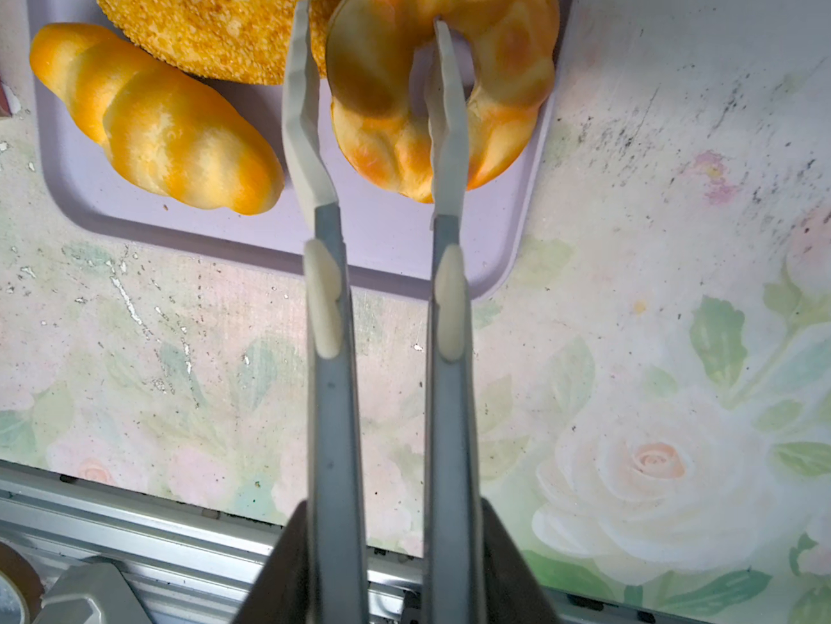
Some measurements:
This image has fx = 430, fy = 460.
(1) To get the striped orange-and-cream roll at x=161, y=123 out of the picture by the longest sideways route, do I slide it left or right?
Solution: right
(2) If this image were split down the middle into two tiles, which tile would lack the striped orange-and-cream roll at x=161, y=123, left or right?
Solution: right
